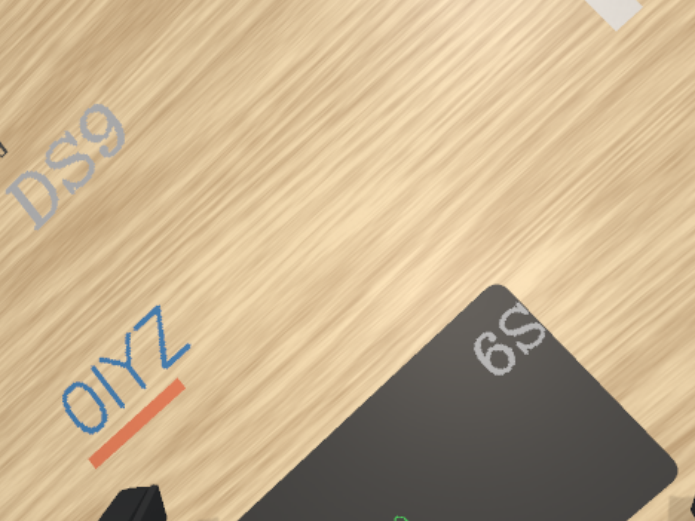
(1) Tell me the distance between the camera and the card near (455, 483). Answer in a sentence.
Solution: In camera coordinates, the card near (455, 483) has a depth of 11.0 cm.
(2) Estimate the distance between the camera and the spot at (340, 236). Tell me briefly.
Solution: The camera depth at the spot at (340, 236) is 11.8 cm.
(3) If you measured straight from the card near (455, 483) to the spot at (2, 520) with a ruler, what would you get? Answer in a sentence.
Solution: The actual distance between the card near (455, 483) and the spot at (2, 520) is close to 11.1 cm.
(4) Distance from the spot at (340, 236) to the spot at (54, 291)? Answer in a sentence.
Solution: The Euclidean distance from the spot at (54, 291) to the spot at (340, 236) measures 7.3 cm.
(5) Estimate how far from the lens the spot at (2, 520) is. Tell me briefly.
Solution: The camera depth at the spot at (2, 520) is 13.4 cm.
(6) Checking: how far is the spot at (244, 217) from my camera right now? Tell me briefly.
Solution: The spot at (244, 217) sits 12.3 cm from the camera.
